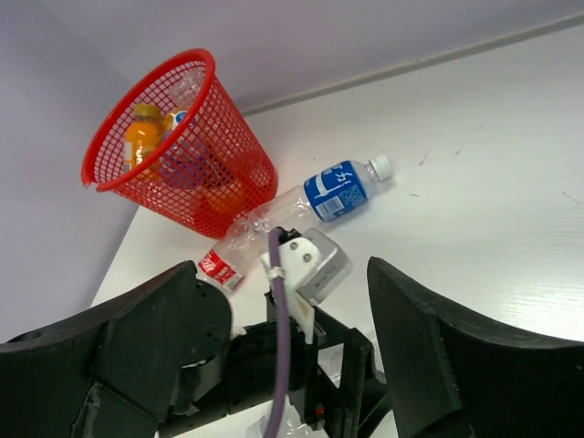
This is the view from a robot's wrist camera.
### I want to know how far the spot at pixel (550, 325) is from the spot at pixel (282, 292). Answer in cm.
25.8

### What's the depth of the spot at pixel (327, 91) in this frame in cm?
67.6

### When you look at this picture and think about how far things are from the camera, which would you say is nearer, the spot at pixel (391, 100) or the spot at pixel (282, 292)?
spot at pixel (282, 292)

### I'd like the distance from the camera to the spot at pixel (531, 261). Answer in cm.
35.0

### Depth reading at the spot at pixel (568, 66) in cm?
43.7

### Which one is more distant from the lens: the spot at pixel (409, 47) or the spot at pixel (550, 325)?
spot at pixel (409, 47)

